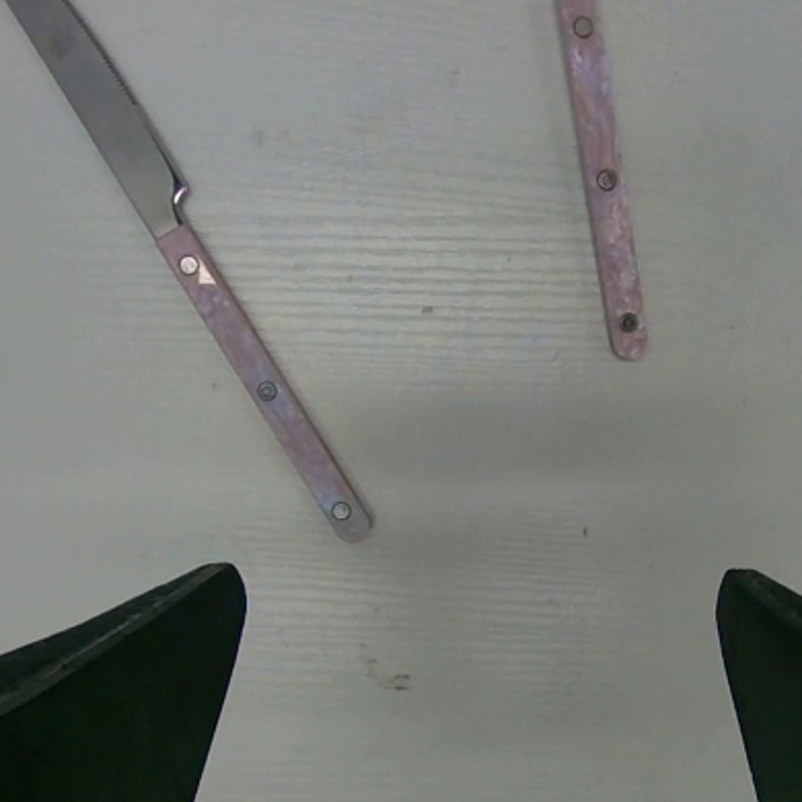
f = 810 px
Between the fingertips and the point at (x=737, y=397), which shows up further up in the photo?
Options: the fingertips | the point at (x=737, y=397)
the point at (x=737, y=397)
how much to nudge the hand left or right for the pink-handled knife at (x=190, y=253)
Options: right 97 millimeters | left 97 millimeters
left 97 millimeters
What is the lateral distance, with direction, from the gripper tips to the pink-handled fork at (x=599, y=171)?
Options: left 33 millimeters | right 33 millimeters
right 33 millimeters
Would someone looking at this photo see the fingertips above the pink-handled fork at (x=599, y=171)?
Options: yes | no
no
